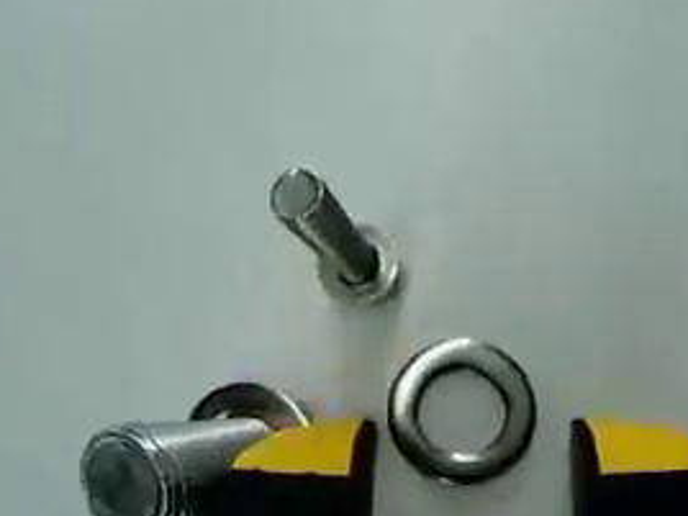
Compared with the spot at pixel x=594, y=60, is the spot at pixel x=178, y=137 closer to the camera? no
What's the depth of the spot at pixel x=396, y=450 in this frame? approx. 13.3 centimetres
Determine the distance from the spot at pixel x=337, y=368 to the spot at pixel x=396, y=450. approx. 2.6 centimetres
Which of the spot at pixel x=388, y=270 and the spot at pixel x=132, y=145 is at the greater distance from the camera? the spot at pixel x=132, y=145
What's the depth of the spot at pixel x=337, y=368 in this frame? approx. 14.1 centimetres
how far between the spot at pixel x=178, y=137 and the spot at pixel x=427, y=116 approx. 8.1 centimetres
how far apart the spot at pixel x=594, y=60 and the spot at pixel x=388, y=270 approx. 9.0 centimetres
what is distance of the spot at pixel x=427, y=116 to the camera approx. 15.2 centimetres
